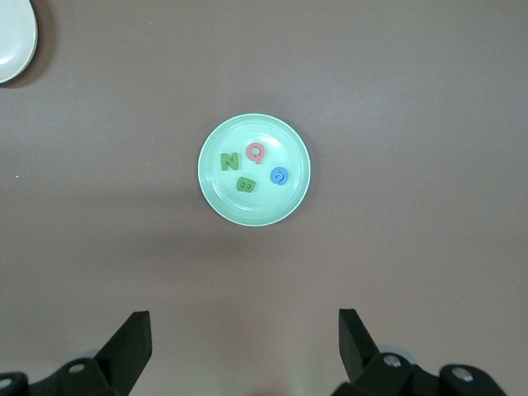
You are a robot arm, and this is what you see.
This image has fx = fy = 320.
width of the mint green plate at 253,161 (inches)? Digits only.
7.7
